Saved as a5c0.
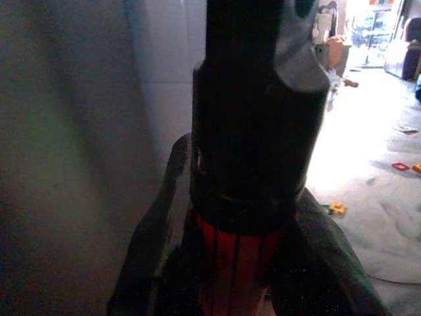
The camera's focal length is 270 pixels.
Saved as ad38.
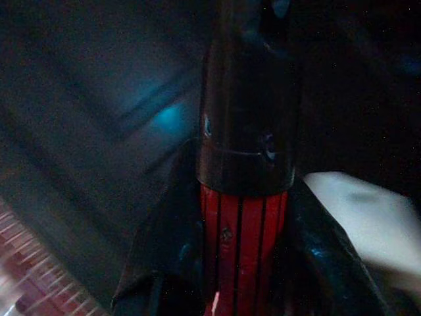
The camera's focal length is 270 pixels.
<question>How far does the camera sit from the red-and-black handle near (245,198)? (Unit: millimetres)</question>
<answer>59 mm</answer>
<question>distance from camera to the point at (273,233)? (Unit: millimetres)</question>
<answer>63 mm</answer>
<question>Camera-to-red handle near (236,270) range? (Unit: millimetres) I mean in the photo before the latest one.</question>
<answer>64 mm</answer>
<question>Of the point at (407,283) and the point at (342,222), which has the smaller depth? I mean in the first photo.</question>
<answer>the point at (407,283)</answer>
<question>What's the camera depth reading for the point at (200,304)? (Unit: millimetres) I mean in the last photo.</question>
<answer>56 mm</answer>
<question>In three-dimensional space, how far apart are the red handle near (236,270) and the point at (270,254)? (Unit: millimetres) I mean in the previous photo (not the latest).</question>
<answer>9 mm</answer>
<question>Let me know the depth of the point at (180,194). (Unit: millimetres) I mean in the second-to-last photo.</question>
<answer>67 mm</answer>
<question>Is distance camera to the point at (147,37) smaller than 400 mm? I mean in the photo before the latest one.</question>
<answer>no</answer>
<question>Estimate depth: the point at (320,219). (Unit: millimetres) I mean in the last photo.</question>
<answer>61 mm</answer>
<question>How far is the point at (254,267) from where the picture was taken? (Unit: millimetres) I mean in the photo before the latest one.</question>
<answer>64 mm</answer>
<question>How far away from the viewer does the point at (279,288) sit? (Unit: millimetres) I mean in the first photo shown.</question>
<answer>67 mm</answer>
